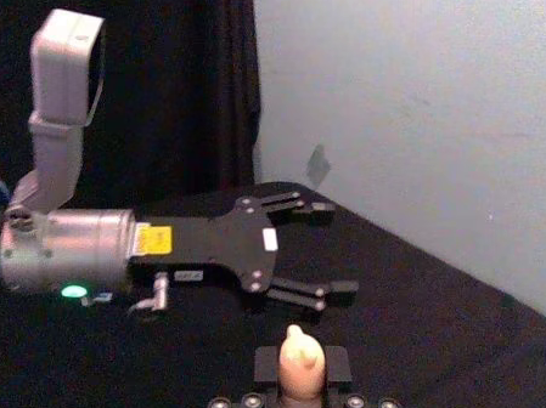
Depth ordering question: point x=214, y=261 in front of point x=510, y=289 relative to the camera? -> yes
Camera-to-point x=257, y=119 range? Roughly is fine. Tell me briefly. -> The depth is 949 millimetres.
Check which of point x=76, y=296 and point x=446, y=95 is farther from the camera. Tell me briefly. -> Point x=446, y=95, by depth.
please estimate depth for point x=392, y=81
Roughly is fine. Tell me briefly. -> 605 millimetres or so.
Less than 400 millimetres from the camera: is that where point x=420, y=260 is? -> no
